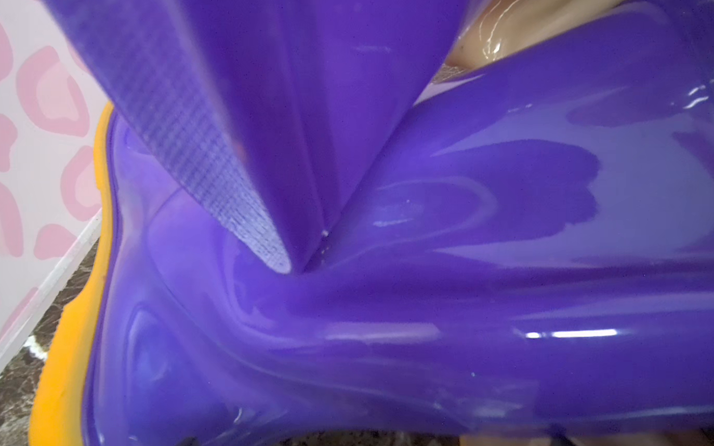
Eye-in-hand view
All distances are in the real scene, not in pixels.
The point at [39, 153] and the point at [14, 181]: distance?
Close to 3.1 cm.
How far is the point at [52, 180] to the point at [39, 343]?
That's roughly 17.0 cm.
Please tell me whether the point at [357, 444] or the point at [14, 181] is farther from the camera.
It's the point at [14, 181].
Say how far the point at [357, 444] is from the point at [557, 443].
Roughly 9.2 cm.
Find which of the point at [39, 153] and the point at [39, 343] lies farther from the camera.
The point at [39, 153], by depth.
In this picture, how far from the camera is the point at [52, 180]?
The point at [52, 180] sits about 32.0 cm away.
